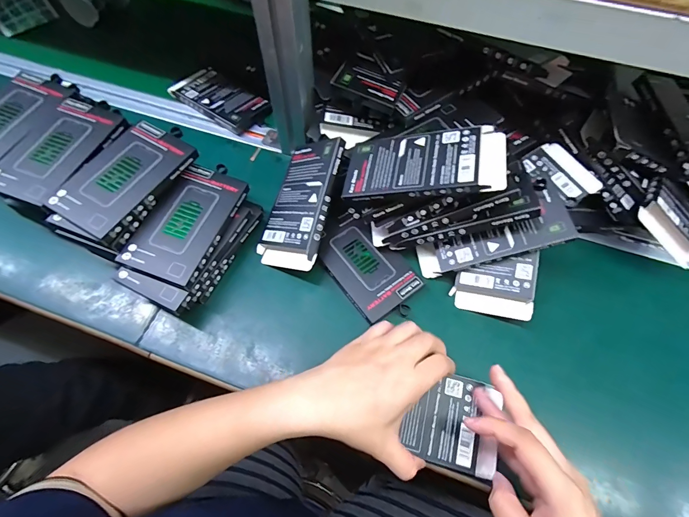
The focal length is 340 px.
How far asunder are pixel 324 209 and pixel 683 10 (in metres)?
0.32

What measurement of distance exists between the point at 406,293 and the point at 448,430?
13.5cm

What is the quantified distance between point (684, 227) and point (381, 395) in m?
0.38

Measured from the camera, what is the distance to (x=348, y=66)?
0.39 meters

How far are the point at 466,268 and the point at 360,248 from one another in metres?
0.12

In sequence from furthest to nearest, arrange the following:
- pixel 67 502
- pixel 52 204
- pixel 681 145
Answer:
pixel 681 145 → pixel 52 204 → pixel 67 502

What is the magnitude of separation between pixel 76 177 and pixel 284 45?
25.1cm

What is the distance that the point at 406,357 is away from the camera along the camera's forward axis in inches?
11.62

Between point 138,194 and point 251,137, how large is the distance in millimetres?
203

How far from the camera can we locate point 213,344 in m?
0.35

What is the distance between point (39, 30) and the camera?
23.16 inches

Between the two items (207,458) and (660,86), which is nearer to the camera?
(207,458)

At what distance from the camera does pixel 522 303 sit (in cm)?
34.7

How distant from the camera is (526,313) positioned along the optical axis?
13.74 inches

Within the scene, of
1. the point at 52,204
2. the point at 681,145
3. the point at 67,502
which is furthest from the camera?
the point at 681,145

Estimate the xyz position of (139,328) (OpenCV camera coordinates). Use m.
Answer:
(-0.219, 0.075, 0.359)

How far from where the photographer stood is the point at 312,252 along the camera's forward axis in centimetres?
35.6

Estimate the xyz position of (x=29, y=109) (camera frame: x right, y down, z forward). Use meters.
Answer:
(-0.364, -0.172, 0.388)

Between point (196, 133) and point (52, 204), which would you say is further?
point (196, 133)

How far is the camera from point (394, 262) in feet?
1.26

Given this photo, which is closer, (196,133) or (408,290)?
(408,290)

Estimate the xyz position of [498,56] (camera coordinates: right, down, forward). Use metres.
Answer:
(0.164, -0.215, 0.357)

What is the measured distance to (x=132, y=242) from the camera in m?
0.34
